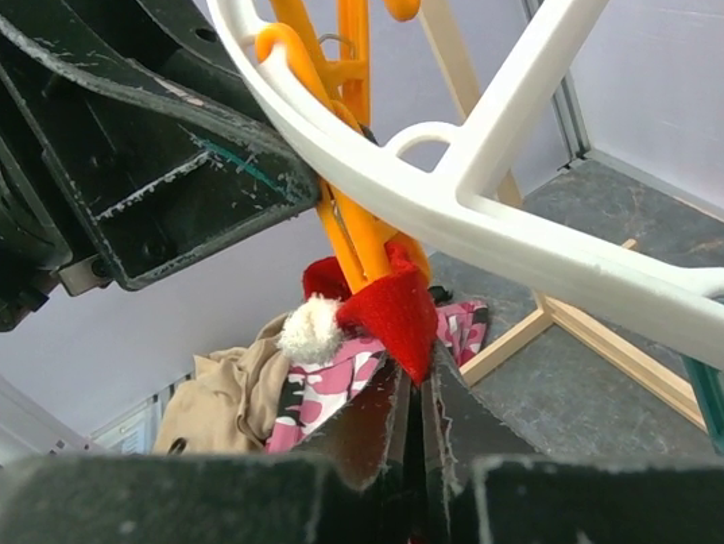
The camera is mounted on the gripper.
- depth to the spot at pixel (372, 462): 7.3 centimeters.
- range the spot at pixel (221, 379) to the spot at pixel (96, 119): 62.7 centimeters.
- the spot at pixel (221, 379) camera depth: 77.4 centimeters.
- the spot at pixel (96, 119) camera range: 18.3 centimeters.
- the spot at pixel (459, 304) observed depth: 74.2 centimeters.
